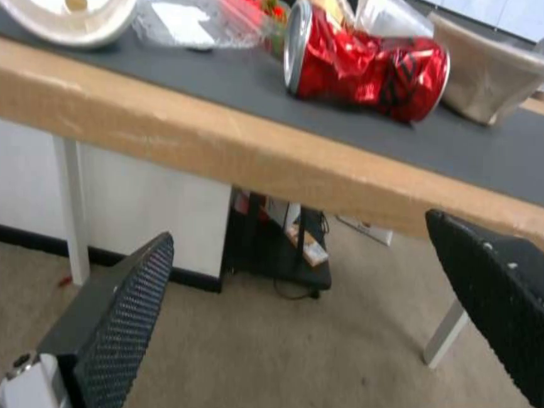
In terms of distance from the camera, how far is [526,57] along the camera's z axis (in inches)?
11.35

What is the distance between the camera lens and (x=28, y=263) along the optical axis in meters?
0.963

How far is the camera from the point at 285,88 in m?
0.246

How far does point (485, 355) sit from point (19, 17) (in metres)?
1.540

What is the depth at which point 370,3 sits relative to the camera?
475mm

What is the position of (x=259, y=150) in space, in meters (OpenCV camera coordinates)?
(-0.007, -0.022, 0.167)

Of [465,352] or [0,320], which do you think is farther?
[465,352]

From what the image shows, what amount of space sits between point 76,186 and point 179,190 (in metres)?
0.272

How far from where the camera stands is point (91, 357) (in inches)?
2.74

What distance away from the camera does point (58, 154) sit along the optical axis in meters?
0.767

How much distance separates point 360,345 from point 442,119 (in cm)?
89.3

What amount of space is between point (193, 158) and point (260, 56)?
6.30 inches

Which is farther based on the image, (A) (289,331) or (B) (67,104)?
(A) (289,331)

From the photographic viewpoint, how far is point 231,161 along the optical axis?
0.555ft

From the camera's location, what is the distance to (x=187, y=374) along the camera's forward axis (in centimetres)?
85.3

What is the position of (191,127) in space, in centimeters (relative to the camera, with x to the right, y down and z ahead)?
(-4.3, -3.1, 16.4)

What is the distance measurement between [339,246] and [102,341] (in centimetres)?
144.8

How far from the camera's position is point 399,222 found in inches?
7.10

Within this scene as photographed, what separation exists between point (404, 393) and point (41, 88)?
1.123 metres

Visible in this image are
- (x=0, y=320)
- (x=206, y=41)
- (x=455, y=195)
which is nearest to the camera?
(x=455, y=195)

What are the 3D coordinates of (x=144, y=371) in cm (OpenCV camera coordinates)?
(-34.8, 34.3, 83.0)

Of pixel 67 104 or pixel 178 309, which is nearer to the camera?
pixel 67 104

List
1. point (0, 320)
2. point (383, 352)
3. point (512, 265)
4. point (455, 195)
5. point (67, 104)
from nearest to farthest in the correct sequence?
point (512, 265) < point (67, 104) < point (455, 195) < point (0, 320) < point (383, 352)
